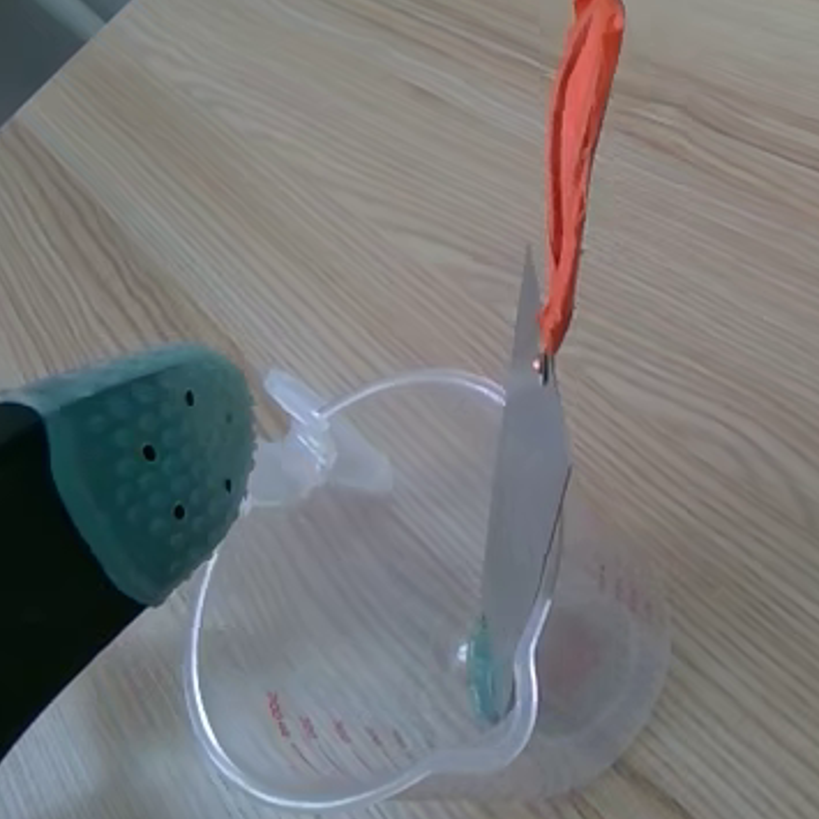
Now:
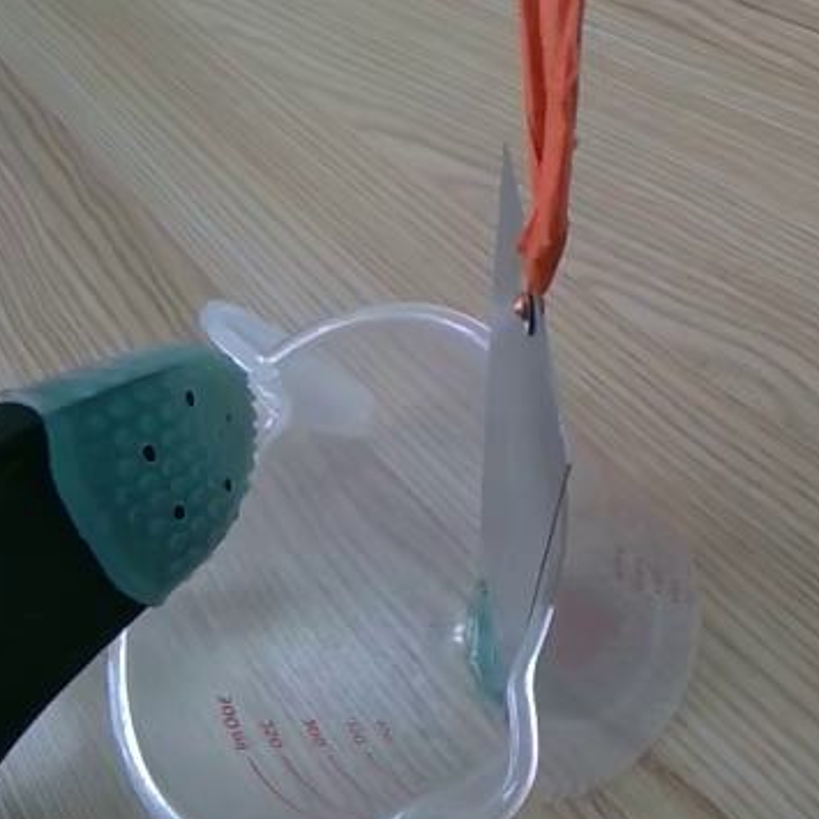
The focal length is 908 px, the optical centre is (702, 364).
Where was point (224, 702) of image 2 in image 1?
[272, 697]
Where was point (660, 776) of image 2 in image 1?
[633, 780]
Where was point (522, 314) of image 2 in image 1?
[538, 371]
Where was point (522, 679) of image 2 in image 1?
[525, 652]
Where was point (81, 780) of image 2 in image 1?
[109, 805]
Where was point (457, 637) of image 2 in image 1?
[461, 658]
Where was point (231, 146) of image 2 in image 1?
[267, 241]
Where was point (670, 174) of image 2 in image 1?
[651, 272]
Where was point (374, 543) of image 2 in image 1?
[392, 580]
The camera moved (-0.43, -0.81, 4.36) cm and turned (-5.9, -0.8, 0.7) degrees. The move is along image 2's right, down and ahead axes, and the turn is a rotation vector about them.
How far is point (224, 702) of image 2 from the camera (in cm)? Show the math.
Same point in image 1: (272, 697)
Lens distortion: small
With the camera's turn undone = (272, 697) rotated by (5.9, 0.8, -0.7) degrees = (304, 598)
Shift in y = 598 - 702 = -104 px
Pixels from centre = 598 - 364 = 234 px
Depth = (focal length · move down - pixels from centre · move ahead) / shift = (908 · (-0.81) - 234 · 4.36) / (-104) = (-735.48 - 1020.24) / (-104) = -1755.72 / (-104) = 16.9 cm
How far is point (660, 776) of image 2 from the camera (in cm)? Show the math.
Same point in image 1: (633, 780)
Lens distortion: small
With the camera's turn undone = (633, 780) rotated by (5.9, 0.8, -0.7) degrees = (653, 672)
Shift in y = 672 - 776 = -104 px
Pixels from centre = 672 - 364 = 308 px
Depth = (focal length · move down - pixels from centre · move ahead) / shift = (908 · (-0.81) - 308 · 4.36) / (-104) = (-735.48 - 1342.88) / (-104) = -2078.36 / (-104) = 20.0 cm
